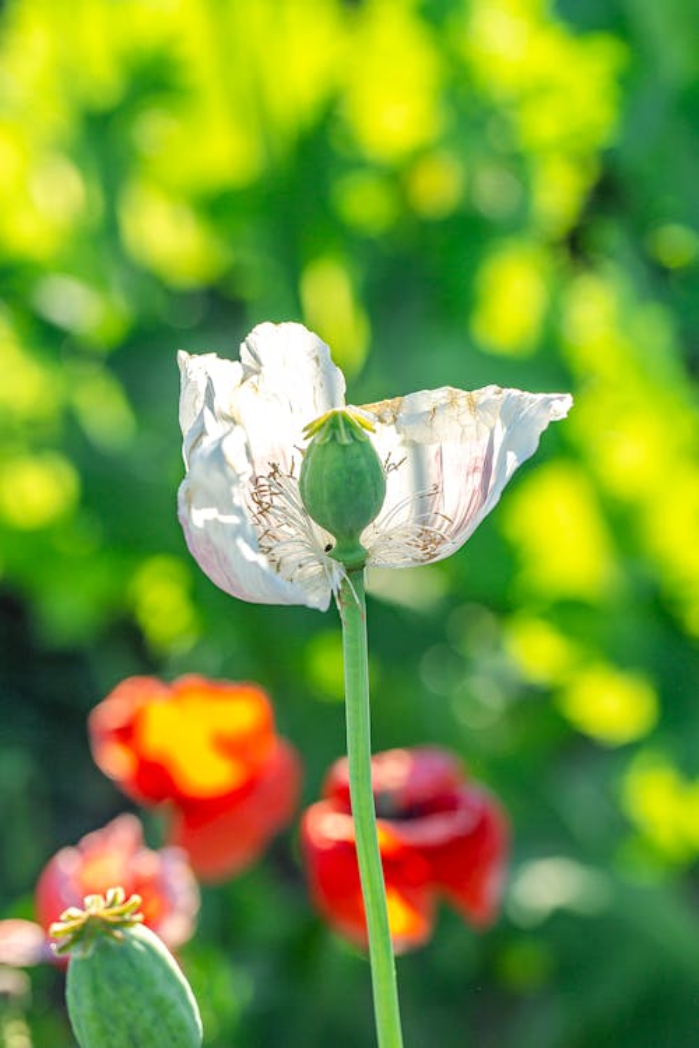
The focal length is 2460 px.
> Is the breadth of the white poppy flower at <271, 443> smaller than 3 centimeters?
Nope
> Is the breadth of the red petal at <346, 879> smaller than 3 centimeters?
Nope
> Is the breadth of the red poppy flower at <410, 846> smaller than 4 centimeters?
Nope
> Is the breadth of the poppy seed capsule at <343, 481> smaller than 5 centimeters?
Yep
> What size is the poppy seed capsule at <343, 481> along its longest edge (centimetres)? Just the number.
3.3
> I'm wondering how far the poppy seed capsule at <343, 481> is from the white poppy flower at <271, 443>. Use centimetres. Just the number.
4.0
